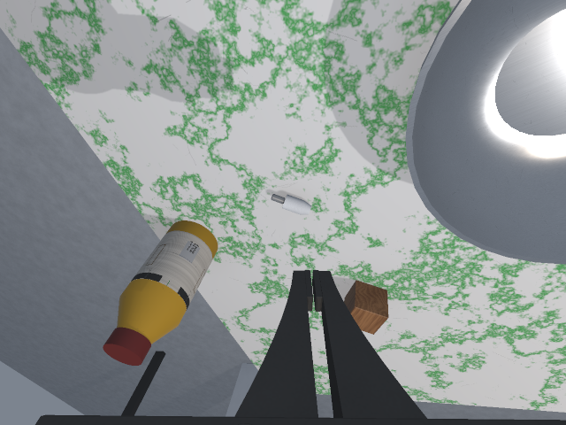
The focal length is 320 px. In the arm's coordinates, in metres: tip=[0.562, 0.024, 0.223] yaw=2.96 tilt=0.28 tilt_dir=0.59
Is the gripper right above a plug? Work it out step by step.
Plug: pixel (293, 204)
Spot straight below the gripper: (339, 128)
Gap right in the image ≈ -0.028 m
Gap up in the image ≈ -0.062 m
Image right, in the arm's axes = (cos(yaw), sin(yaw)) = (cos(2.96), sin(2.96)) = (-0.984, 0.181)
Image up, in the arm's axes = (-sin(yaw), cos(yaw)) = (-0.181, -0.984)
Move = gap right × image right + gap up × image up = -0.028 × (-0.984, 0.181) + (-0.062) × (-0.181, -0.984) = (0.039, 0.056) m
Goal = tip + move = (0.562, 0.024) + (0.039, 0.056) = (0.601, 0.080) m
Length of the move = √(0.039² + 0.056²) = 0.068 m
Lined up (within 0.02 m)? 0.068 ≥ 0.02, so no
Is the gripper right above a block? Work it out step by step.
Block: pixel (367, 305)
Spot straight below the gripper: (339, 128)
Gap right in the image ≈ 0.045 m
Gap up in the image ≈ -0.154 m
Image right, in the arm's axes = (cos(yaw), sin(yaw)) = (cos(2.96), sin(2.96)) = (-0.984, 0.181)
Image up, in the arm's axes = (-sin(yaw), cos(yaw)) = (-0.181, -0.984)
Move = gap right × image right + gap up × image up = 0.045 × (-0.984, 0.181) + (-0.154) × (-0.181, -0.984) = (-0.016, 0.160) m
Goal = tip + move = (0.562, 0.024) + (-0.016, 0.160) = (0.546, 0.184) m
Length of the move = √((-0.016)² + 0.160²) = 0.161 m
Lined up (within 0.02 m)? 0.161 ≥ 0.02, so no
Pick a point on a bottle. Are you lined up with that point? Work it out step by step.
Bottle: pixel (161, 291)
Spot straight below the gripper: (339, 128)
Gap right in the image ≈ -0.119 m
Gap up in the image ≈ -0.111 m
Image right, in the arm's axes = (cos(yaw), sin(yaw)) = (cos(2.96), sin(2.96)) = (-0.984, 0.181)
Image up, in the arm's axes = (-sin(yaw), cos(yaw)) = (-0.181, -0.984)
Move = gap right × image right + gap up × image up = -0.119 × (-0.984, 0.181) + (-0.111) × (-0.181, -0.984) = (0.137, 0.088) m
Goal = tip + move = (0.562, 0.024) + (0.137, 0.088) = (0.699, 0.112) m
Length of the move = √(0.137² + 0.088²) = 0.163 m
Lined up (within 0.02 m)? 0.163 ≥ 0.02, so no
